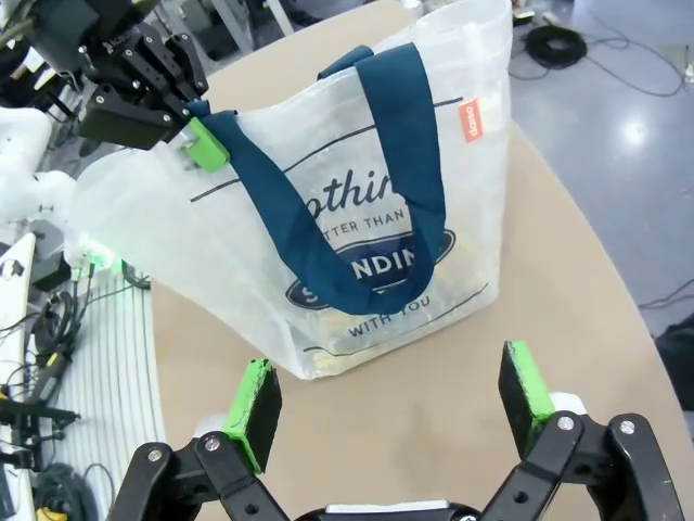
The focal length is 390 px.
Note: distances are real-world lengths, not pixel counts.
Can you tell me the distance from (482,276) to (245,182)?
0.236 meters

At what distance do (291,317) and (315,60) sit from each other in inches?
21.91

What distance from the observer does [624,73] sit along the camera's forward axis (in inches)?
59.50

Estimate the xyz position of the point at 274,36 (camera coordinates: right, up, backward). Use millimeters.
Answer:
(-528, 1675, -2457)

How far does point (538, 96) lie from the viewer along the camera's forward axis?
158.0 cm

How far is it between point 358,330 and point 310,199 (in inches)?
5.99

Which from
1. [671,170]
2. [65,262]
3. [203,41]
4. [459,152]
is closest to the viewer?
[459,152]

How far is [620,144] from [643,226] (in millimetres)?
412

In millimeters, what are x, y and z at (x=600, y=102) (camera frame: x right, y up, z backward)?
(1194, 789, -1476)

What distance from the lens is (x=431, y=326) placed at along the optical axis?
15.89 inches

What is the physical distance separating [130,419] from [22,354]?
1.463 feet

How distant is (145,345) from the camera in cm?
69.0

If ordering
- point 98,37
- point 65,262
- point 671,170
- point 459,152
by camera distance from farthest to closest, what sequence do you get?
1. point 671,170
2. point 65,262
3. point 459,152
4. point 98,37

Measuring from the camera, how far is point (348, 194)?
261 mm

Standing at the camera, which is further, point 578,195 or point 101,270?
point 578,195

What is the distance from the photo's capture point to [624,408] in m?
0.316

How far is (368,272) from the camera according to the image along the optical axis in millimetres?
310

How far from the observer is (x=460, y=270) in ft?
1.143

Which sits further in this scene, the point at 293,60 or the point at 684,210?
the point at 684,210

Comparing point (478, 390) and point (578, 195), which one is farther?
point (578, 195)

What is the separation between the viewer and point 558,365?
35.8 centimetres

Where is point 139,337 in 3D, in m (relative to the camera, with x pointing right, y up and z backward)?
(-0.417, -0.135, -0.702)

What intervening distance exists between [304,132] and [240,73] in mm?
647
